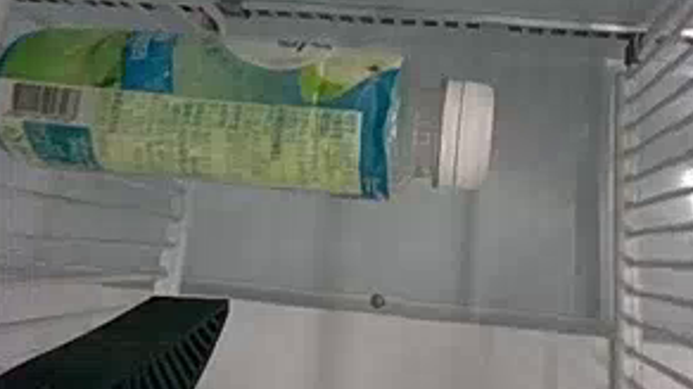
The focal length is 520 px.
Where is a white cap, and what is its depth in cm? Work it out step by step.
Position in the image: (468, 98)
Edges: (461, 185), (470, 84)
Apparent size = √((470 − 461)² + (185 − 84)²) = 101 px
Actual size ≈ 3.6 cm
Distance from the camera = focal length × actual size / apparent size = 520 × 3.6 / 101 = 18.5 cm
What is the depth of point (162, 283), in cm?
31.0
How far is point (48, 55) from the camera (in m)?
0.184
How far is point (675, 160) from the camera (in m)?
0.251
